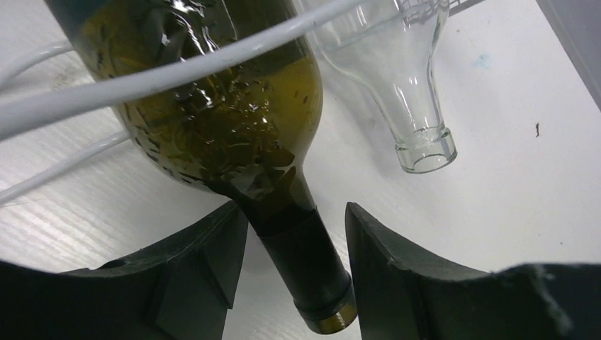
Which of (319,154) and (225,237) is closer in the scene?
(225,237)

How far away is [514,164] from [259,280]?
0.222 metres

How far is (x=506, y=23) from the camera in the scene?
9.23 inches

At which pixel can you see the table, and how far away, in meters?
[496, 212], 0.246 meters

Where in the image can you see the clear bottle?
(397,71)

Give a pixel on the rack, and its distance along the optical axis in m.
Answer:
[142,78], 0.083 m

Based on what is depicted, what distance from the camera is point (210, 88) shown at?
0.284 ft

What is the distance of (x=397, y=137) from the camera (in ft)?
0.560

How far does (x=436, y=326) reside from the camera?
5.3 centimetres

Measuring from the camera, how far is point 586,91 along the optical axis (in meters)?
0.279

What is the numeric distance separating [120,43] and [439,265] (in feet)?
0.335

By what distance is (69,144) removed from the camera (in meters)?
0.138

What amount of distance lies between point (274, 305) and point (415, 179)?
124 millimetres

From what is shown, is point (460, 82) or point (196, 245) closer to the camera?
point (196, 245)

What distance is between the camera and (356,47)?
0.183 m

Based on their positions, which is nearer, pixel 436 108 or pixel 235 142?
pixel 235 142

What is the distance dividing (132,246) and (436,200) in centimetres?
19.4

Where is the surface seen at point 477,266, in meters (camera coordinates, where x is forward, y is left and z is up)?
(0.243, -0.138, -0.074)

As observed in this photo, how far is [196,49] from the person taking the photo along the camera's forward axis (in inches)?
3.32

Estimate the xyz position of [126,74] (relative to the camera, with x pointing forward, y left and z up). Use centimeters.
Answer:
(8.6, 5.1, 2.8)
